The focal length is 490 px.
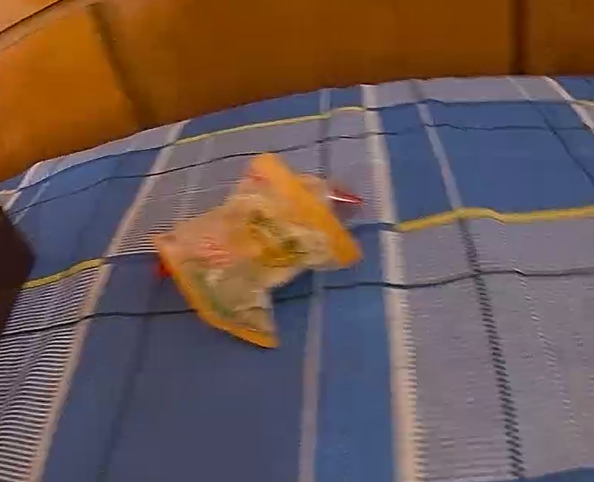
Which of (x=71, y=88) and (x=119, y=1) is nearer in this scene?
(x=119, y=1)

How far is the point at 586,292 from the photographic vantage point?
0.685 feet

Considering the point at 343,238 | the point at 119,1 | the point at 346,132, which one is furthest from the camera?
the point at 119,1

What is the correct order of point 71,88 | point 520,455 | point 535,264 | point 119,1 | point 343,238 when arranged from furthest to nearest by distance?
point 71,88 → point 119,1 → point 343,238 → point 535,264 → point 520,455

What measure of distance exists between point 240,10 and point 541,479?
1.470ft

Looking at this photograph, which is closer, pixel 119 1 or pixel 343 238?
pixel 343 238

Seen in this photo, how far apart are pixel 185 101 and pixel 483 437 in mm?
441

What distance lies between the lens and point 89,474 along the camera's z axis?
18.7 centimetres

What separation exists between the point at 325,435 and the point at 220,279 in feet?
0.289

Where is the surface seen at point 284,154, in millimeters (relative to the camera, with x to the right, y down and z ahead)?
(-9, -65, 361)

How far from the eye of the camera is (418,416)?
0.178m

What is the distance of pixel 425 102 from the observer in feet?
1.274

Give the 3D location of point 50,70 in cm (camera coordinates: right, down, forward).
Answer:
(-25.9, -20.1, 46.5)

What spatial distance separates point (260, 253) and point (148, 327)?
0.075 meters

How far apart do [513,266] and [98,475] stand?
22.1 cm

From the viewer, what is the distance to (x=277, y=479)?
0.169m

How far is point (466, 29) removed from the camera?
437 millimetres

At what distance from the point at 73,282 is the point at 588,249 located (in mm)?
308

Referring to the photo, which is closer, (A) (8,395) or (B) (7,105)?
(A) (8,395)

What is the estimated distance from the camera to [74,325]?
10.50 inches

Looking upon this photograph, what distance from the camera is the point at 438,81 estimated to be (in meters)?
0.424

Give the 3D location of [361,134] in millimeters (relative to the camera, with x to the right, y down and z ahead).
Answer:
(46, -81, 362)

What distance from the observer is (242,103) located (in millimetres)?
497
